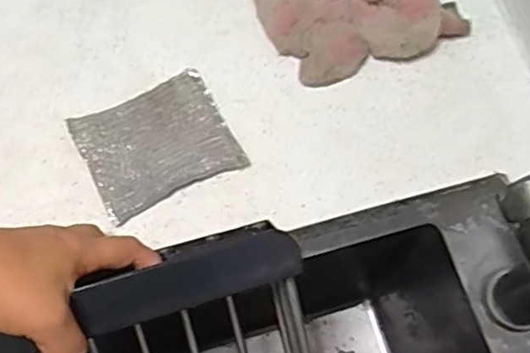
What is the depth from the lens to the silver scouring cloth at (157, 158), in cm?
46.0
